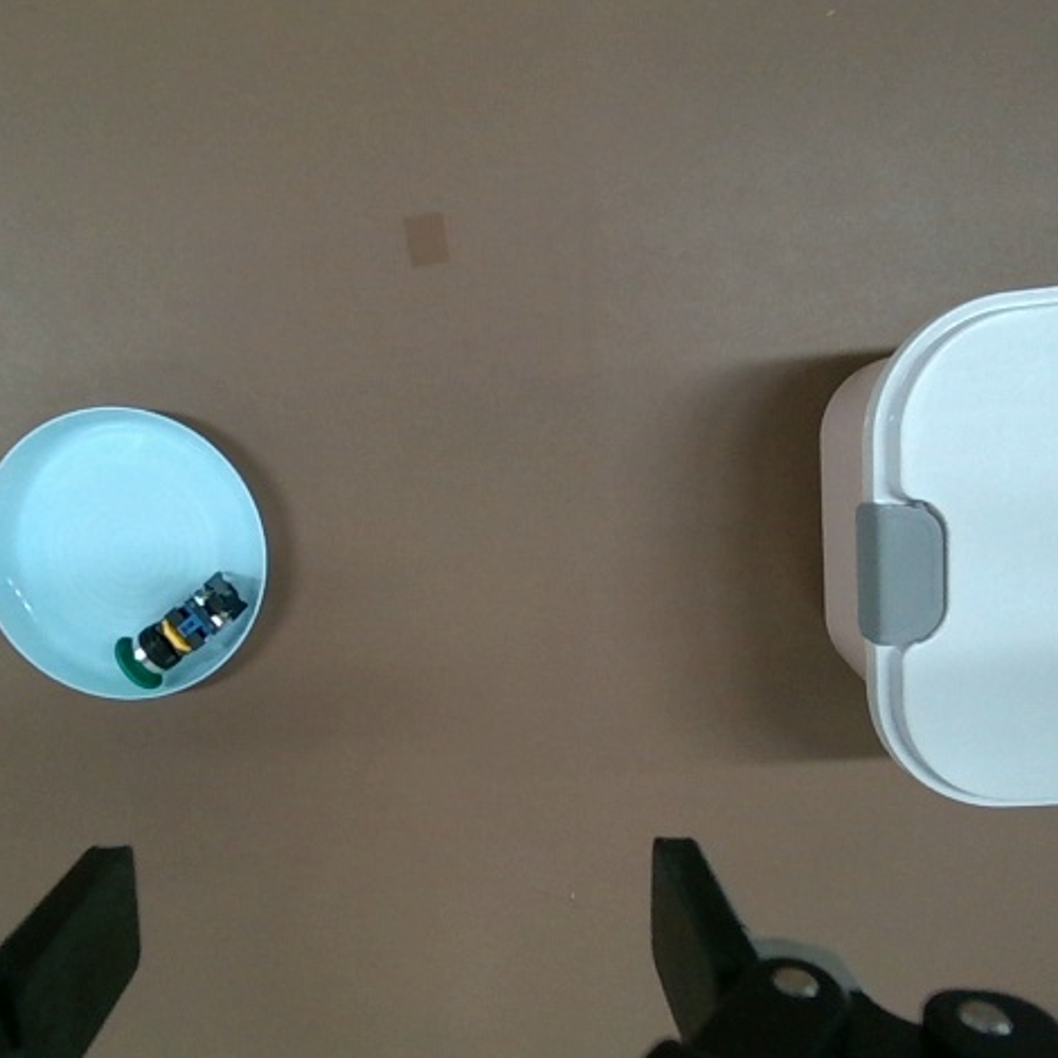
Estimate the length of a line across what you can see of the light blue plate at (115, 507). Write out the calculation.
True size ≈ 18.4 cm
Edge pixels: (121, 408), (121, 698)
Apparent size = 698 - 408 = 290 px
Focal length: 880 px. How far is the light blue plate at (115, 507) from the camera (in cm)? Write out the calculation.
Depth = focal length * true size / apparent size = 880 * 18.4 / 290 = 55.8 cm
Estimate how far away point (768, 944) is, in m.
0.580
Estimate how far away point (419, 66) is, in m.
0.507
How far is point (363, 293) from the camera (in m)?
0.528
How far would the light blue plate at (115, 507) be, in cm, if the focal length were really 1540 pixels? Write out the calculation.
Depth = focal length * true size / apparent size = 1540 * 18.4 / 290 = 97.7 cm
